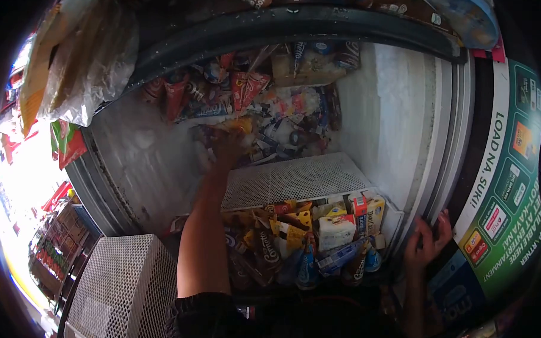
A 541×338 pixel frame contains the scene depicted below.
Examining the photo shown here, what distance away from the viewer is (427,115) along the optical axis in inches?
7.65

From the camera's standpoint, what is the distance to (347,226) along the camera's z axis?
0.308 metres

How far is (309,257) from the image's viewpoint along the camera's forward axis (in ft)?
1.165

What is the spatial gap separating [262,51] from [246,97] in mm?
176

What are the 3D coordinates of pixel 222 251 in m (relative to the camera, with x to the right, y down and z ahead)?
(-0.067, 0.115, 0.232)

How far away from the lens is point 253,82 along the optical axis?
0.417m

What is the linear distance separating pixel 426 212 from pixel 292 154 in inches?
20.62

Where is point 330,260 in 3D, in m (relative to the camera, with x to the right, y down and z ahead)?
(0.127, 0.194, 0.336)

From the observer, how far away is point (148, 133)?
0.360 meters

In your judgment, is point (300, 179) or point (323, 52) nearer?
point (323, 52)

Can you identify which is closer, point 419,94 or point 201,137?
point 419,94

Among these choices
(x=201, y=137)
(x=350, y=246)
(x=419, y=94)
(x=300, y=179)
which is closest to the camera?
(x=419, y=94)

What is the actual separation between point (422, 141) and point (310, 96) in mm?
454

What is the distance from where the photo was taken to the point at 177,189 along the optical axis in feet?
1.627

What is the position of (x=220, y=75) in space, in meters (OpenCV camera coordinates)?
(-0.111, -0.208, 0.357)

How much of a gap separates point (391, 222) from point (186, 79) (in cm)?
54.1

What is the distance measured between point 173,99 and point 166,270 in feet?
1.163

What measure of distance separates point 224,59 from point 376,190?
444 millimetres

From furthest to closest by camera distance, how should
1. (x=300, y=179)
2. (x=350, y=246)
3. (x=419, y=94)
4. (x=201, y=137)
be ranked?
1. (x=201, y=137)
2. (x=300, y=179)
3. (x=350, y=246)
4. (x=419, y=94)

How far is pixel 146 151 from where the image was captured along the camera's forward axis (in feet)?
1.160

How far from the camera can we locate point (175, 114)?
0.416 m

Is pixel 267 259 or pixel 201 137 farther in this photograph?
pixel 201 137

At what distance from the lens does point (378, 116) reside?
1.120 ft
